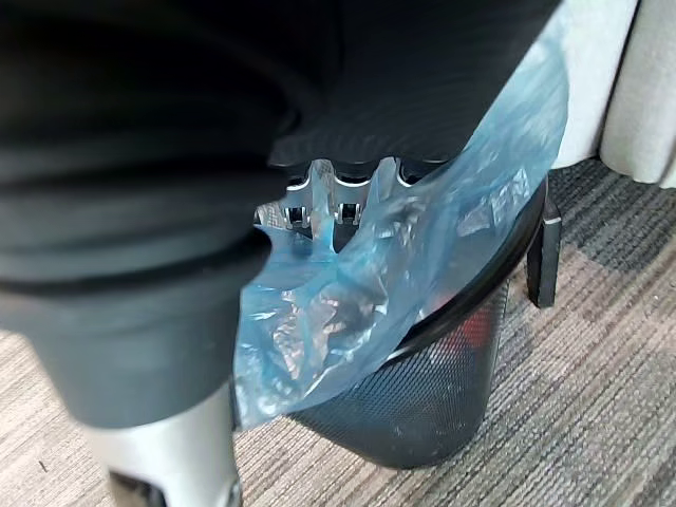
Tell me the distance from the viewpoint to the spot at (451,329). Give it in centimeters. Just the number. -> 16.7
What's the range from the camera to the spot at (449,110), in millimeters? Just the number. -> 66
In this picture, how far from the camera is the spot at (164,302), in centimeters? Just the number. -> 5.2
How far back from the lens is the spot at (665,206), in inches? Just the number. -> 13.7
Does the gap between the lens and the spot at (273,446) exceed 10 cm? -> Yes.
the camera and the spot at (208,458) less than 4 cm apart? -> No.
